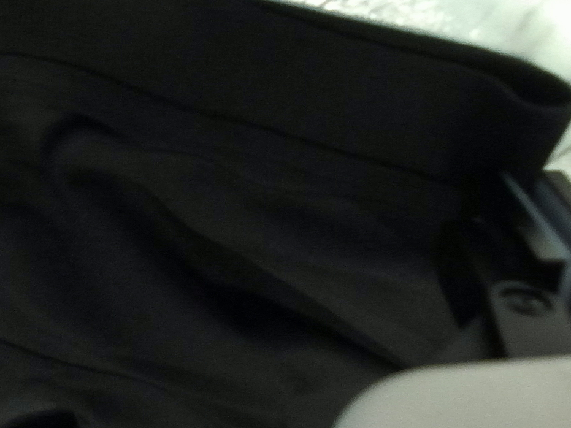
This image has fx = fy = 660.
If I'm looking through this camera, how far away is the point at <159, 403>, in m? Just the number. 0.231
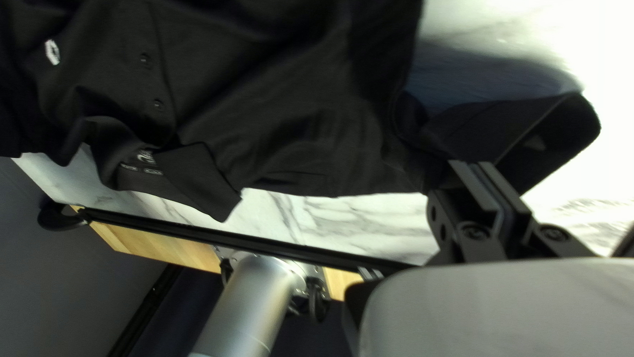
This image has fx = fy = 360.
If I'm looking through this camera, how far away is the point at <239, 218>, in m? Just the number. 0.471
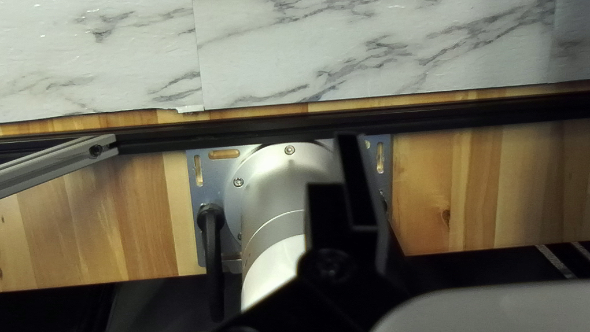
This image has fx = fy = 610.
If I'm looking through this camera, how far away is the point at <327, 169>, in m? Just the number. 0.490
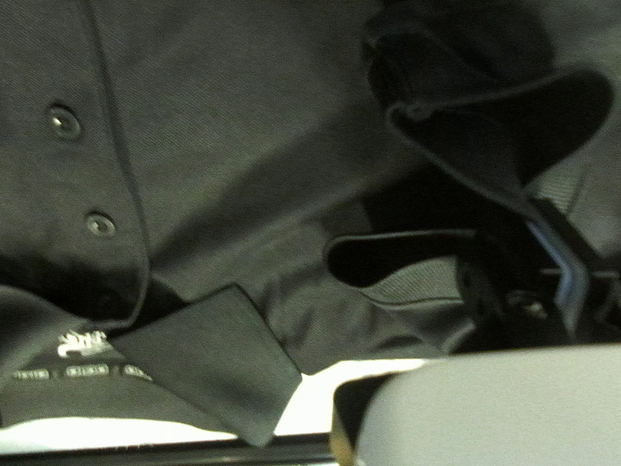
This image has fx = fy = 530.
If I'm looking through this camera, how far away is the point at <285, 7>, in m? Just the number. 0.148
